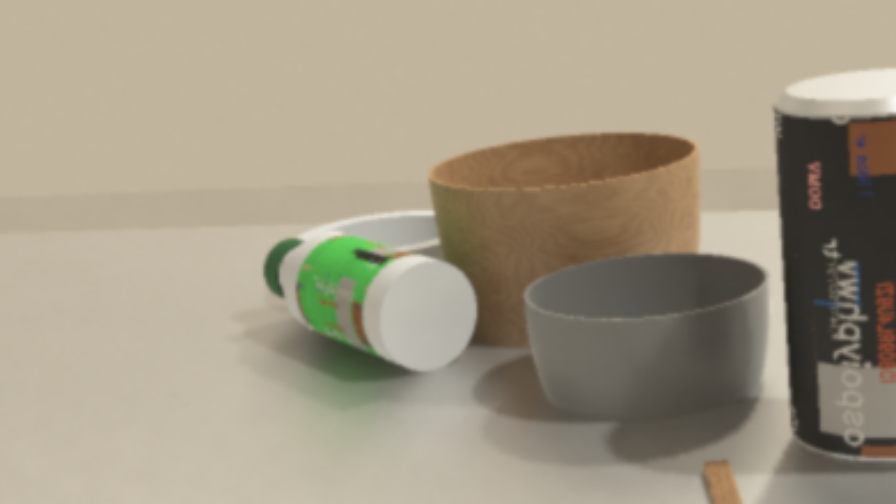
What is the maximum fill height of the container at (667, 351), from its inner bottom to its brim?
1.4 in
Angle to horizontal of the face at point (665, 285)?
86 deg
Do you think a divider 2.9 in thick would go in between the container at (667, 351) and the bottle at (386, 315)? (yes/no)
No
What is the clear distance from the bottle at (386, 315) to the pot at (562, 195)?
0.3 in
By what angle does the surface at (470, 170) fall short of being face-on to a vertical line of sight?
88 deg
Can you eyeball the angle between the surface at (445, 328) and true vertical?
0 deg
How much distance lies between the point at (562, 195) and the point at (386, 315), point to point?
3.5 in
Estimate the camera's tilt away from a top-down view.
77 deg
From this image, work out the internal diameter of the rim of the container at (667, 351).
3.6 in
